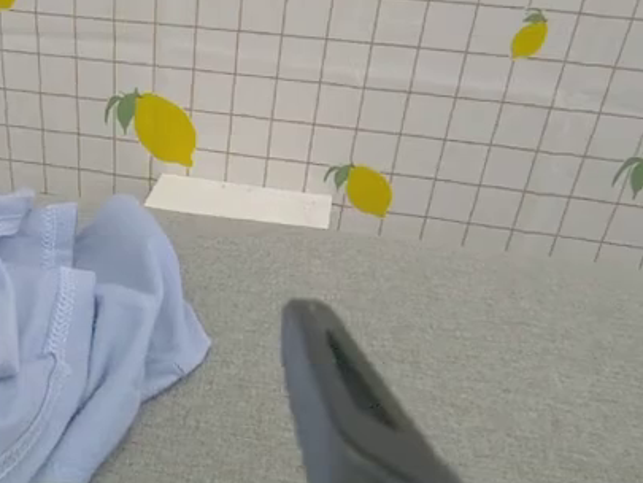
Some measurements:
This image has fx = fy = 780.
[request] Is pixel (475, 324) nearer to the camera than pixel (94, 83), or the other way round?
[reply] pixel (475, 324)
[request] Depth comparison between pixel (313, 262) and pixel (512, 54): which is farther?
[reply] pixel (512, 54)
[request] Roughly how far is pixel (94, 83) from pixel (551, 218) in the actual scene in centimetres?
[reply] 56.6 cm
[request] Is it pixel (618, 480) or pixel (8, 126) that's closer to the camera?
[reply] pixel (618, 480)
